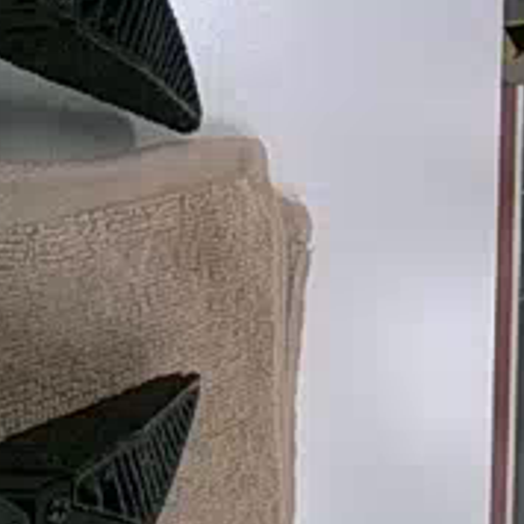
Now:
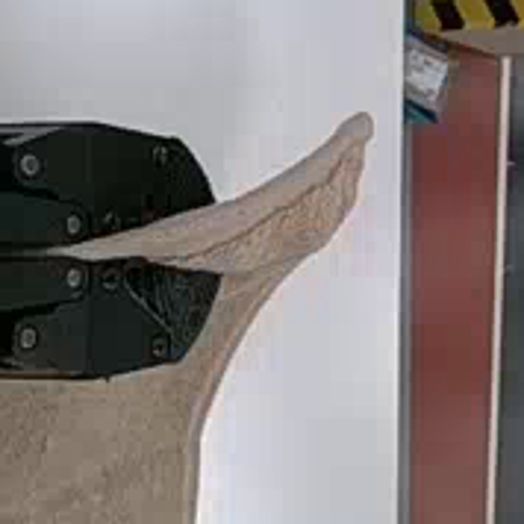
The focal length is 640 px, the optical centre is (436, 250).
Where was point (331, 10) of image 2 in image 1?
[440, 54]
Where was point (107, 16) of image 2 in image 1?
[235, 71]
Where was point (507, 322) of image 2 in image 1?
[522, 352]
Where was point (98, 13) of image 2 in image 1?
[227, 68]
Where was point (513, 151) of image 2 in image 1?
out of view
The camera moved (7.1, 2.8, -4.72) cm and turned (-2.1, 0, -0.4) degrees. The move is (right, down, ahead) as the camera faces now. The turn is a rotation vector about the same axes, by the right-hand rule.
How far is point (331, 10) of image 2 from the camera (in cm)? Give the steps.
In image 1: (440, 54)
Lens distortion: small
With the camera's turn undone = (440, 54) rotated by (2.1, 0, 0.4) degrees = (442, 28)
Shift in x = 442 - 331 = 111 px
Pixels from centre = 442 - 436 = 6 px
Depth = (focal length * move right - pixels from centre * move ahead) / shift = (640 * 7.1 - 6 * (-4.72)) / 111 = (4544 - (-28.32)) / 111 = 4572.32 / 111 = 41.2 cm
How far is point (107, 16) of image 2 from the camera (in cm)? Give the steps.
In image 1: (235, 71)
Lens distortion: small
With the camera's turn undone = (235, 71) rotated by (2.1, 0, 0.4) degrees = (234, 44)
Shift in x = 234 - 107 = 127 px
Pixels from centre = 234 - 436 = -202 px
Depth = (focal length * move right - pixels from centre * move ahead) / shift = (640 * 7.1 - (-202) * (-4.72)) / 127 = (4544 - 953.44) / 127 = 3590.56 / 127 = 28.3 cm
